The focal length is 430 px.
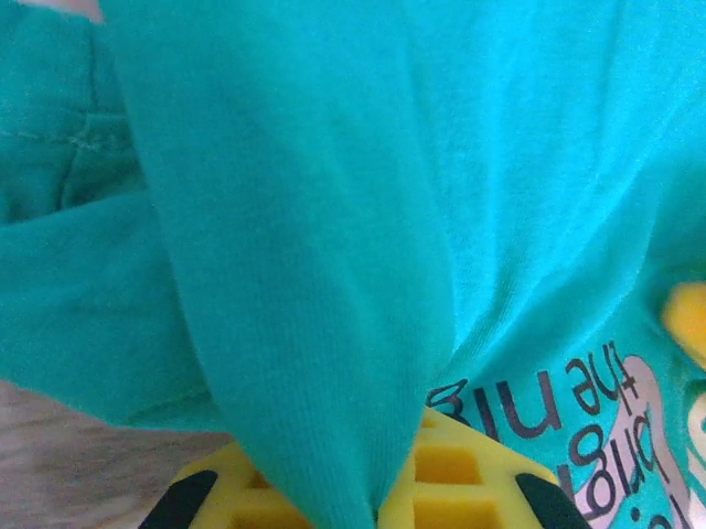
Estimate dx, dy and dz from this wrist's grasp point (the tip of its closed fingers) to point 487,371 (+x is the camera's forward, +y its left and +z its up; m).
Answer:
(0.035, -0.037, 0.003)

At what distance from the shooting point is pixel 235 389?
6.8 cm

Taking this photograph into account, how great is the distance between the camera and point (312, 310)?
0.070m

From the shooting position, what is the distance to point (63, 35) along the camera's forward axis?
76mm

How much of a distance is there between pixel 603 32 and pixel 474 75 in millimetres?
47

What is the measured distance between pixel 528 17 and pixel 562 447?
123 mm

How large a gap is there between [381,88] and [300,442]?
0.074m

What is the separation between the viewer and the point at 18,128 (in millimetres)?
75

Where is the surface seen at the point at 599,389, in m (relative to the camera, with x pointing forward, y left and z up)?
(0.141, -0.079, -0.041)

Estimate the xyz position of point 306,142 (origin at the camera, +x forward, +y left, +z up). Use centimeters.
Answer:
(7.7, 0.9, 2.2)

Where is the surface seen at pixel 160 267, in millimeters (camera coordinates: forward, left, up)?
(80, 37, 0)

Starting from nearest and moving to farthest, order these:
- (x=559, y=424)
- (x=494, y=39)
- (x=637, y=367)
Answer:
1. (x=494, y=39)
2. (x=559, y=424)
3. (x=637, y=367)

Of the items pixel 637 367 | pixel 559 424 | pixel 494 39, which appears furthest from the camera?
pixel 637 367

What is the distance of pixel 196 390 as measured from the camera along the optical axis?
0.083 metres

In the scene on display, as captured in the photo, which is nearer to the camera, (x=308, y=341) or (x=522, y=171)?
(x=308, y=341)

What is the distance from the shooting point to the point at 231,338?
0.226 ft

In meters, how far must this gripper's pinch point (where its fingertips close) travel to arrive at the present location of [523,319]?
0.066

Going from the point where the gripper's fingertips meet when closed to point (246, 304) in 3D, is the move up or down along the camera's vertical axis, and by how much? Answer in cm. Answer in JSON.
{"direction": "up", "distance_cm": 2.9}

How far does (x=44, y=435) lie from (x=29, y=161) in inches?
1.97

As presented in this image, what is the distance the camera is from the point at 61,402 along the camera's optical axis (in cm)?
7.9

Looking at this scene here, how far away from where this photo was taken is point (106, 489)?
84 millimetres

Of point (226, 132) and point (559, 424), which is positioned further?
point (559, 424)

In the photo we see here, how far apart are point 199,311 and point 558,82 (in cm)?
11.4

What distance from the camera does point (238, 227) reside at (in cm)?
7.0

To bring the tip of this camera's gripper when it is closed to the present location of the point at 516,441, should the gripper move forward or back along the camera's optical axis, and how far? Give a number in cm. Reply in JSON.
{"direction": "forward", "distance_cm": 3.1}

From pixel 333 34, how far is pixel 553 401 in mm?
118

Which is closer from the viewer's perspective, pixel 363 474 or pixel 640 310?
pixel 363 474
